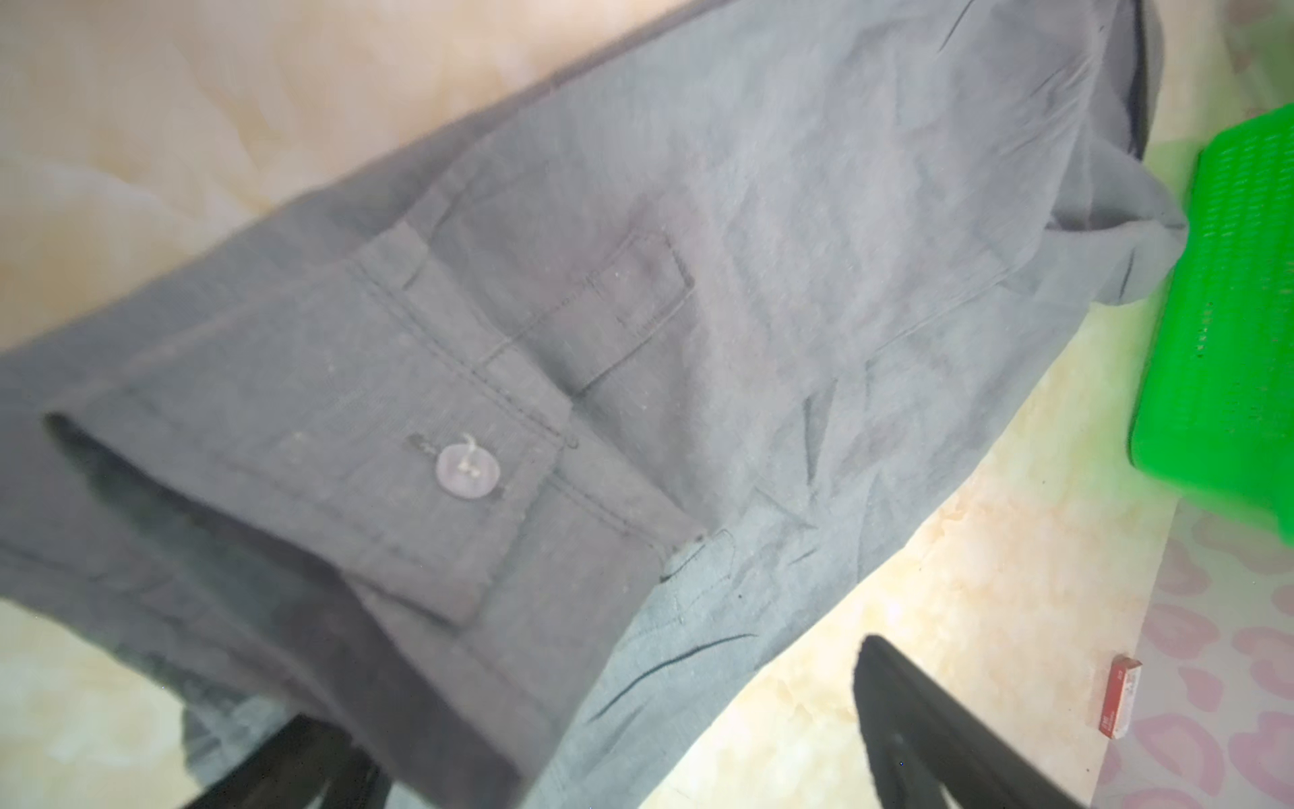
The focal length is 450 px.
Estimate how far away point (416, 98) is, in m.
0.135
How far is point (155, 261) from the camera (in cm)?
11.4
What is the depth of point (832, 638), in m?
0.249
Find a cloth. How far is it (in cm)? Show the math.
Position in the image: (734, 276)
Endpoints: (480, 114), (753, 670)
Size in the image = √((753 − 480)² + (670 − 114)²) = 619 px
Real size ≈ 24.1 cm
Depth = focal length × real size ÷ size in the image = 450 × 24.1 ÷ 619 = 17.5 cm
